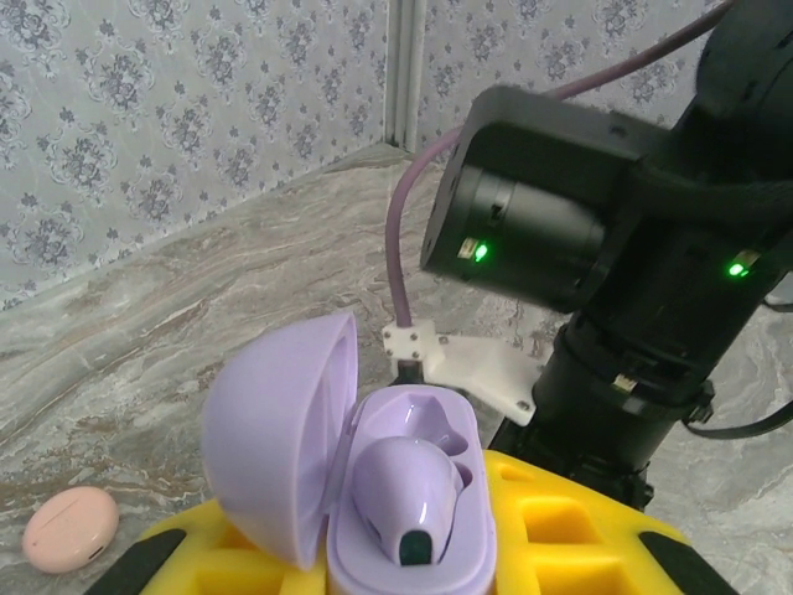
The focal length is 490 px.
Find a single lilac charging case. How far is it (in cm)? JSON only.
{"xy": [268, 429], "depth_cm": 5.3}
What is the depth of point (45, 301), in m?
0.46
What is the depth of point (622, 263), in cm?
16.2
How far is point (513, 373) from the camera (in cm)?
21.3
